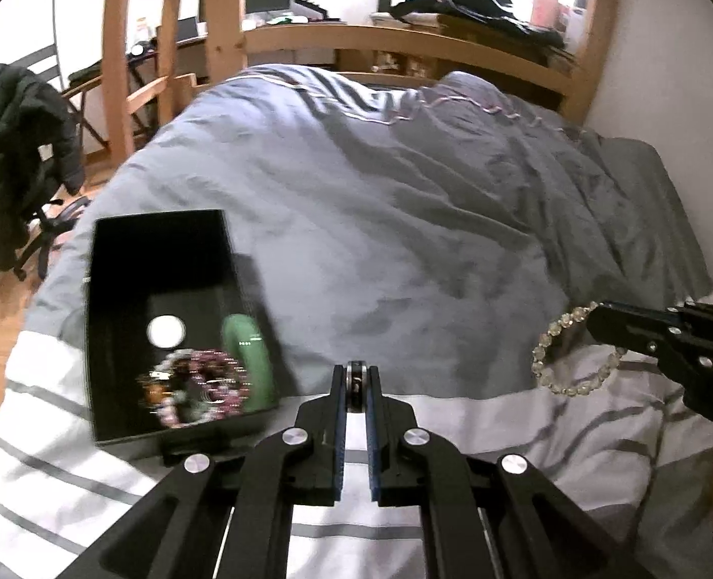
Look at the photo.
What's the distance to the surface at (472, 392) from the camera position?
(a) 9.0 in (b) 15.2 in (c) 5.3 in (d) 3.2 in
a

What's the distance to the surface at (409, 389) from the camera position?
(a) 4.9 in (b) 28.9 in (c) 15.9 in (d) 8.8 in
d

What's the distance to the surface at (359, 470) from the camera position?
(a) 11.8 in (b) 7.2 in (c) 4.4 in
b

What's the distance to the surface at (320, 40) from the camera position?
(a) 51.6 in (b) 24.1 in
b

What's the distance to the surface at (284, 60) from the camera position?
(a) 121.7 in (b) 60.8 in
b

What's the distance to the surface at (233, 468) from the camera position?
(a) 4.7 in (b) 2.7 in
b

